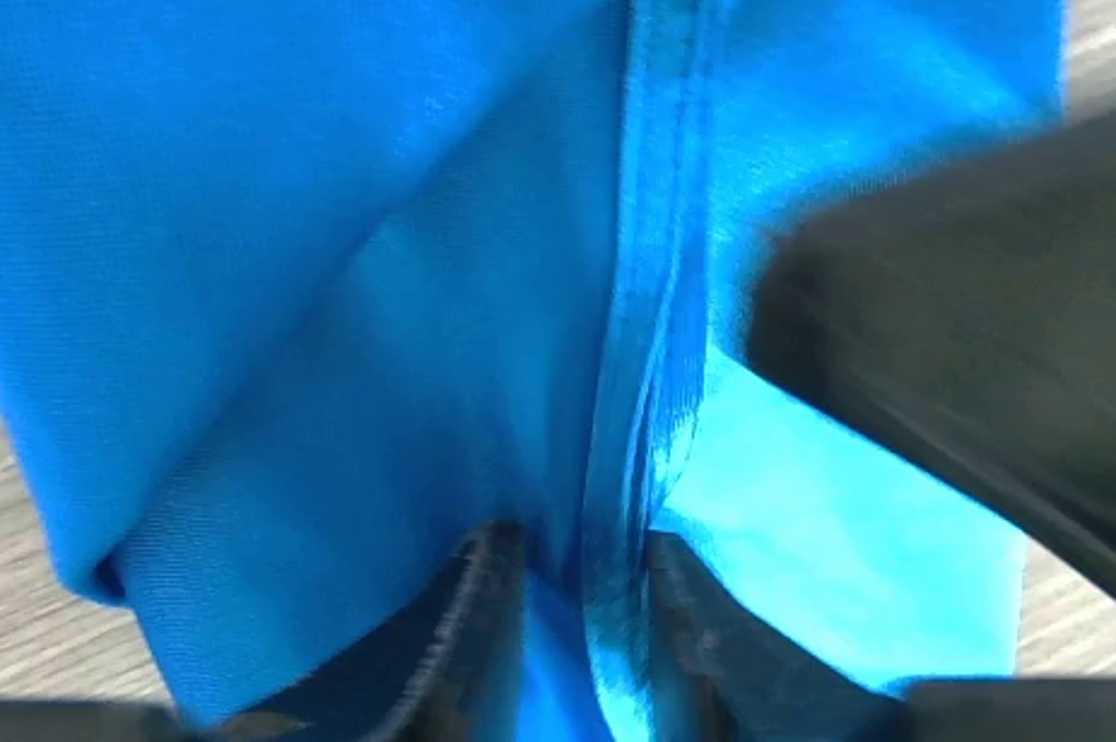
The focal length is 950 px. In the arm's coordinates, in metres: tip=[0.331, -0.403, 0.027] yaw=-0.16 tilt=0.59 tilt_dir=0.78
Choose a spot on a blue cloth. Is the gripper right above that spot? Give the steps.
Blue cloth: pixel (348, 181)
Where the gripper would land: (578, 543)
Gap right in the image ≈ -0.029 m
Gap up in the image ≈ 0.057 m
Image right, in the arm's axes = (cos(yaw), sin(yaw)) = (cos(-0.16), sin(-0.16)) = (0.987, -0.159)
Image up, in the arm's axes = (-sin(yaw), cos(yaw)) = (0.159, 0.987)
Move = gap right * image right + gap up * image up = -0.029 * (0.987, -0.159) + 0.057 * (0.159, 0.987) = (-0.020, 0.061) m
Target = tip + move = (0.331, -0.403) + (-0.020, 0.061) = (0.311, -0.342) m
Distance to move = sqrt((-0.020)^2 + 0.061^2) = 0.064 m
Lined up (within 0.02 m)? 0.064 >= 0.02, so no
